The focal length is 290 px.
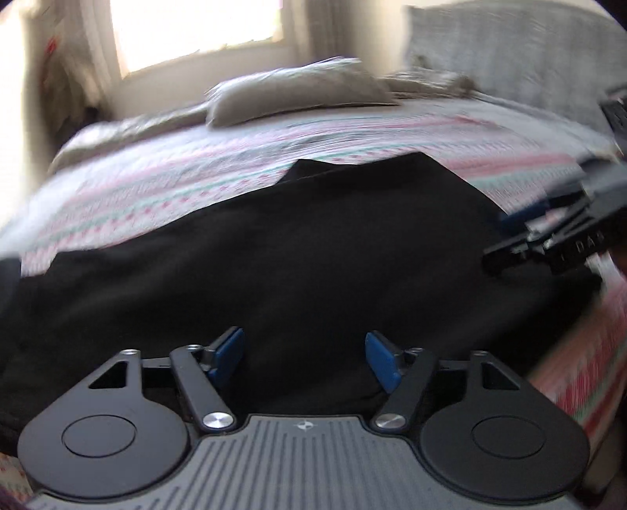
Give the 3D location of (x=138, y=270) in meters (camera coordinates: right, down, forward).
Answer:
(-0.124, 0.003, 0.190)

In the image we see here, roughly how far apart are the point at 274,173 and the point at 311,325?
0.26 metres

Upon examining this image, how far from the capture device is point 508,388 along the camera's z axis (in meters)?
0.07

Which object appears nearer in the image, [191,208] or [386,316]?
[386,316]

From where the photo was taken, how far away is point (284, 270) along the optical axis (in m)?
0.18

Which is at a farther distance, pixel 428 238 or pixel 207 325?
pixel 428 238

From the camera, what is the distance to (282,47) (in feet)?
6.76

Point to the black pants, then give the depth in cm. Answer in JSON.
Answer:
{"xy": [314, 255], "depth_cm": 18.8}

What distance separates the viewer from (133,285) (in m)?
0.18

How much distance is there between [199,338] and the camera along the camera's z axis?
5.86 inches

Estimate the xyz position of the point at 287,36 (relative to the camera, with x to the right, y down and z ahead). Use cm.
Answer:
(-17.1, -205.2, 201.6)

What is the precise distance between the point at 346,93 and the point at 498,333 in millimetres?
856

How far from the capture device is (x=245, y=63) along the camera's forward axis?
204.9 centimetres

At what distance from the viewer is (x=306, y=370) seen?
129 mm

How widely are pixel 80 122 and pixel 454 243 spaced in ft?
7.67

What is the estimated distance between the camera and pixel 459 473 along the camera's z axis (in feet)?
0.13

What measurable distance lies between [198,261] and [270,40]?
2.71 meters
